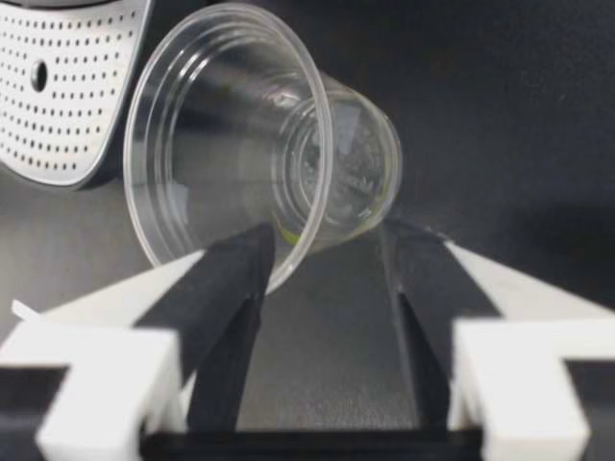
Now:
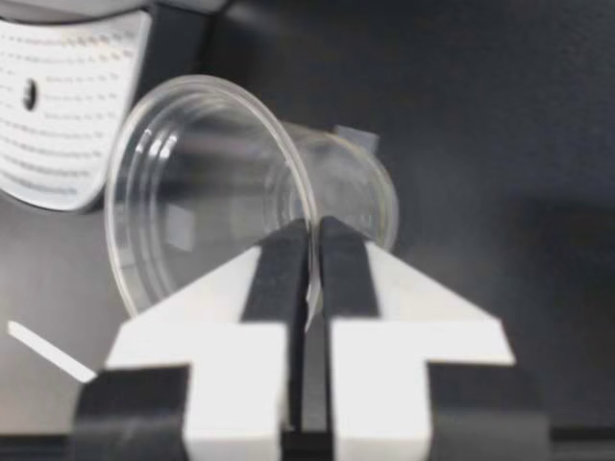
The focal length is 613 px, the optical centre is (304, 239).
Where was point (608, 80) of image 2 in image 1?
[577, 50]
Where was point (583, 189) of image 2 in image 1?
[552, 156]
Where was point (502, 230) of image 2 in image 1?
[475, 198]
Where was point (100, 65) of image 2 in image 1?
[105, 45]
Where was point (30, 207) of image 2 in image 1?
[35, 184]
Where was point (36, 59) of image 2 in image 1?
[48, 41]
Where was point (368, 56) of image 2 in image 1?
[355, 34]
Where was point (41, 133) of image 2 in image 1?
[49, 112]
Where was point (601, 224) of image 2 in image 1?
[567, 189]
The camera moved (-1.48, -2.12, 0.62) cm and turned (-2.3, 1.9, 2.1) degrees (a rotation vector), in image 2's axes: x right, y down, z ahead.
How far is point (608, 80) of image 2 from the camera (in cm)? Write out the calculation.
Same point in image 1: (577, 50)
Lens distortion: small
Corrected for the turn = (577, 50) rotated by (2.3, -1.9, -2.1) degrees = (549, 16)
Shift in y = 16 - 80 = -64 px
Pixels from centre = 16 - 239 = -223 px
Depth = (focal length * move down - pixels from centre * move ahead) / shift = (613 * (-2.12) - (-223) * 0.62) / (-64) = (-1299.56 - (-138.26)) / (-64) = -1161.3 / (-64) = 18.1 cm
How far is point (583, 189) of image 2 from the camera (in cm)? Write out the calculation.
Same point in image 1: (552, 156)
Lens distortion: small
Corrected for the turn = (552, 156) rotated by (2.3, -1.9, -2.1) degrees = (527, 123)
Shift in y = 123 - 189 = -66 px
Pixels from centre = 123 - 239 = -116 px
Depth = (focal length * move down - pixels from centre * move ahead) / shift = (613 * (-2.12) - (-116) * 0.62) / (-66) = (-1299.56 - (-71.92)) / (-66) = -1227.64 / (-66) = 18.6 cm
